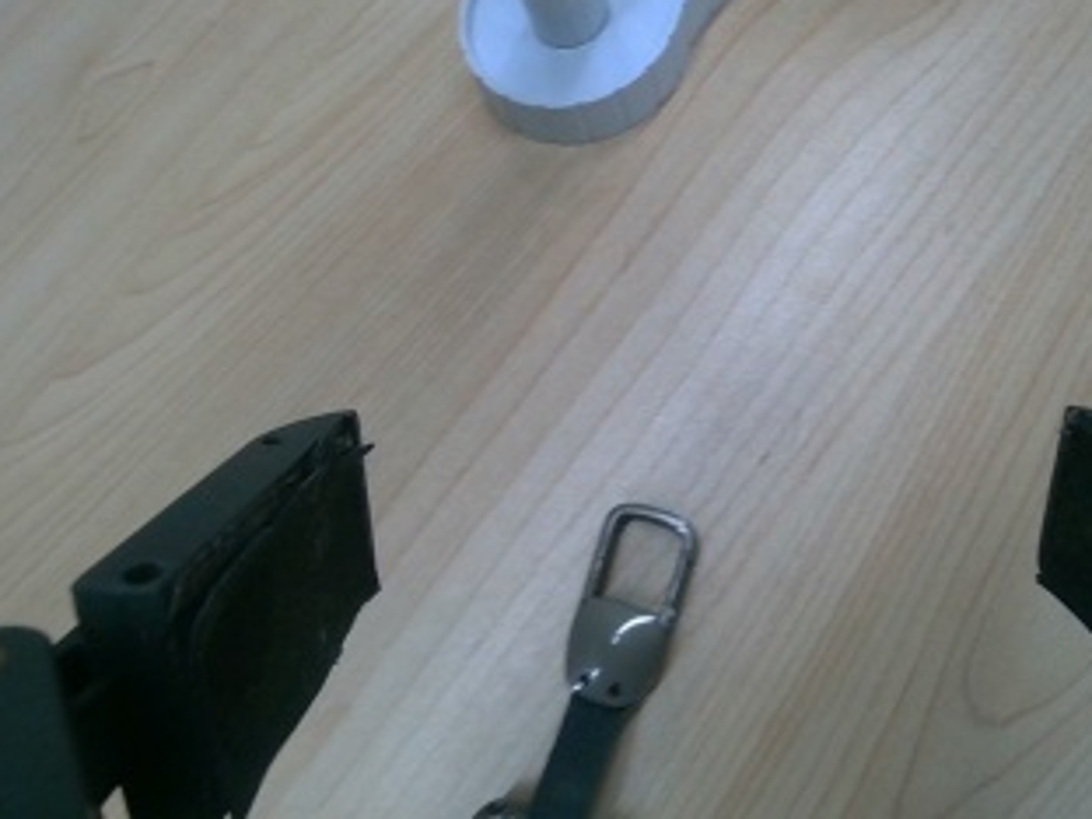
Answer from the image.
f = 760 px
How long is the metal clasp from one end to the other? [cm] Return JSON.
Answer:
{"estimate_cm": 4.2}
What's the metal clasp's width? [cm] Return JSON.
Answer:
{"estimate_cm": 2.0}
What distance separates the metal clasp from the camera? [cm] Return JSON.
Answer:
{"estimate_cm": 16.1}
